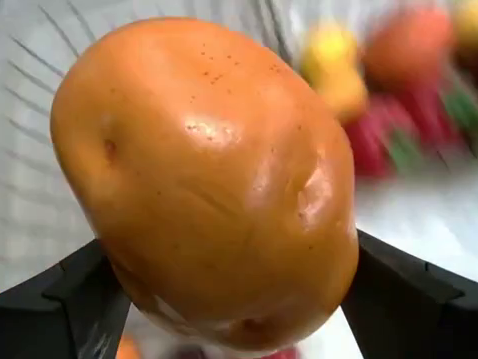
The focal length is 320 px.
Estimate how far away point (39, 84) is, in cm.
41.6
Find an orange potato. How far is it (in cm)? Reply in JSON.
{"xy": [207, 179], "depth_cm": 6.0}
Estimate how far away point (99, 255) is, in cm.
7.8
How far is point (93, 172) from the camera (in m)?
0.067
